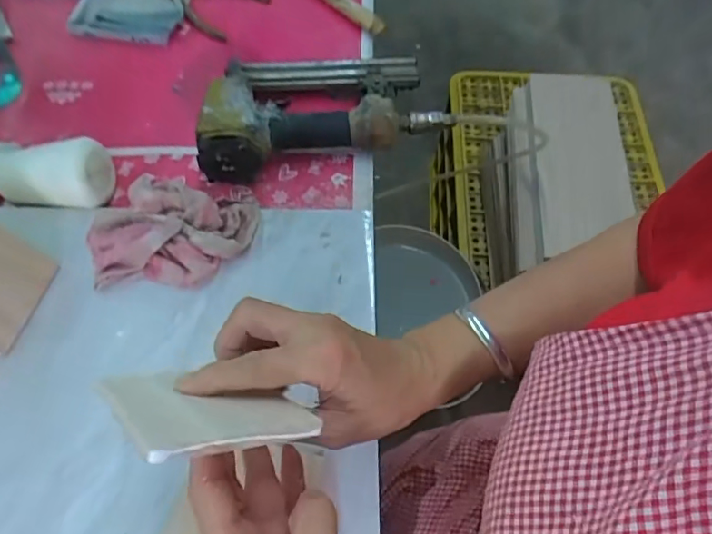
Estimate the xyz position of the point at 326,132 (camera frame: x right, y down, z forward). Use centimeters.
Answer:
(-2.9, -13.3, 50.5)

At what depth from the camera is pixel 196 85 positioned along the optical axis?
0.580m

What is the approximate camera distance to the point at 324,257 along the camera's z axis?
46.8 centimetres

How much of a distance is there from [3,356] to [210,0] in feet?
1.664

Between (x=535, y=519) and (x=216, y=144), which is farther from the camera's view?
(x=216, y=144)

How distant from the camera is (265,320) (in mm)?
298

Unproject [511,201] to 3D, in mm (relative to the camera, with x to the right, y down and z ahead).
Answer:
(242, -102, 796)

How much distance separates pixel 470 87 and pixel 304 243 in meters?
0.803

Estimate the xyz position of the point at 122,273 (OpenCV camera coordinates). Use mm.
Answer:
(-204, 6, 446)

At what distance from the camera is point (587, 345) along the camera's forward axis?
220 mm

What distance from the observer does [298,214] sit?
49.3 centimetres

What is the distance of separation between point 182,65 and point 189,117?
0.286 feet

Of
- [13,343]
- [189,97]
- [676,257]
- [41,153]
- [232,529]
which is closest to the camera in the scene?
[232,529]

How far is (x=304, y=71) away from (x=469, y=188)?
0.506 metres

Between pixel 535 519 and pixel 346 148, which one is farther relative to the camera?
pixel 346 148

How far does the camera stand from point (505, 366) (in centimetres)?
33.6

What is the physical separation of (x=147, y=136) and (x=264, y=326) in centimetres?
36.9

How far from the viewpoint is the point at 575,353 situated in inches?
8.81

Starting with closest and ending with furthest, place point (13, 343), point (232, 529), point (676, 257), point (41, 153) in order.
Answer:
point (232, 529), point (676, 257), point (13, 343), point (41, 153)

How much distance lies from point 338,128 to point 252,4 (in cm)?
28.8

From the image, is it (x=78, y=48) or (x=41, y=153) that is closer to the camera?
(x=41, y=153)

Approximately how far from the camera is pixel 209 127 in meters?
0.471

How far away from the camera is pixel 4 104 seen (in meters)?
0.588
